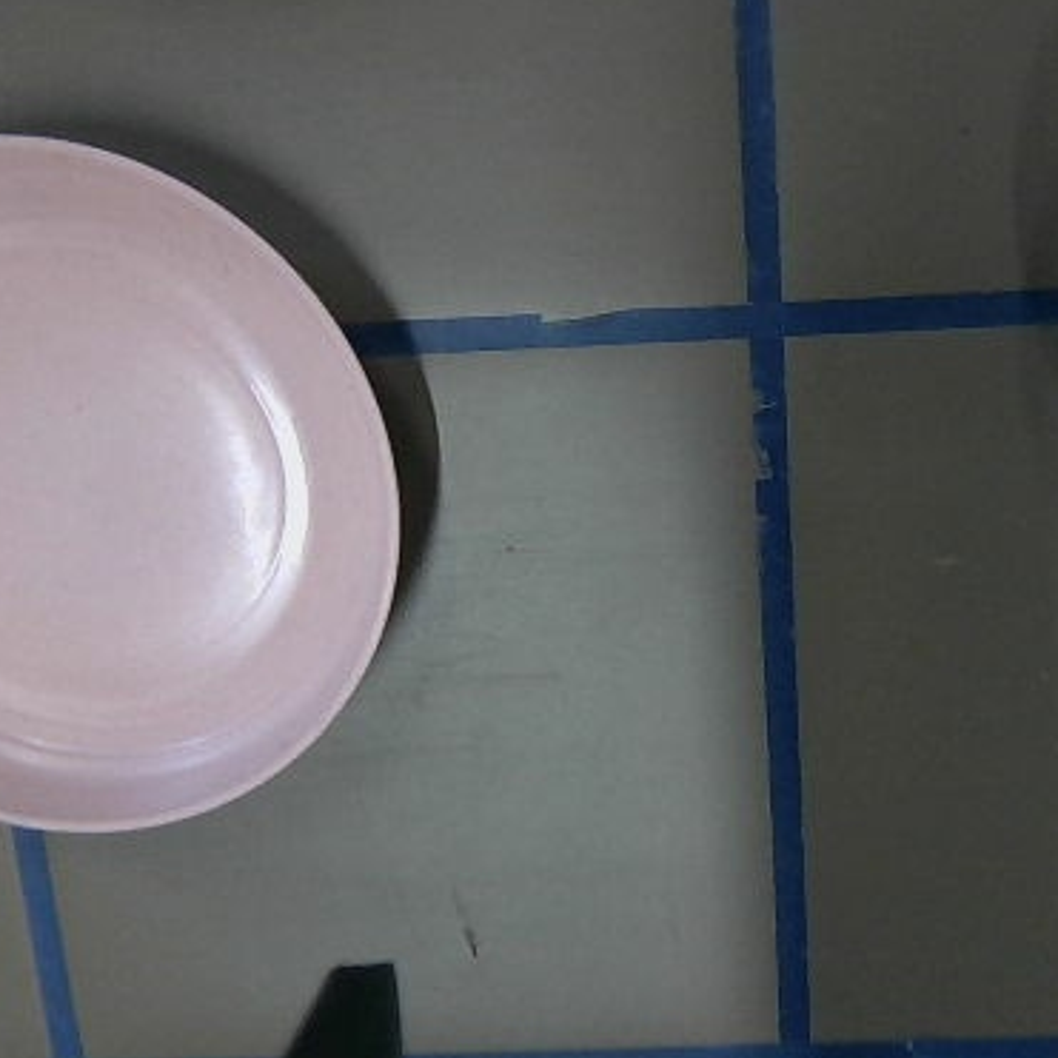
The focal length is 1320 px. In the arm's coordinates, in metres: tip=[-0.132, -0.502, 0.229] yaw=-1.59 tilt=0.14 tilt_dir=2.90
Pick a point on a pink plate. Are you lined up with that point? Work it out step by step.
Pink plate: at (86, 494)
Spot straight below the gripper: (759, 508)
Error right in the picture ~ -0.203 m
Error up in the picture ~ 0.004 m
Picture right, in the arm's axes = (cos(yaw), sin(yaw)) = (cos(-1.59), sin(-1.59)) = (-0.019, -1.000)
Picture up, in the arm's axes = (-sin(yaw), cos(yaw)) = (1.000, -0.019)
Move = error right * picture right + error up * picture up = -0.203 * (-0.019, -1.000) + 0.004 * (1.000, -0.019) = (0.008, 0.203) m
Goal = tip + move = (-0.132, -0.502) + (0.008, 0.203) = (-0.124, -0.299) m
Length of the move = sqrt(0.008**2 + 0.203**2) = 0.203 m
Lined up (within 0.02 m)? 0.203 >= 0.02, so no
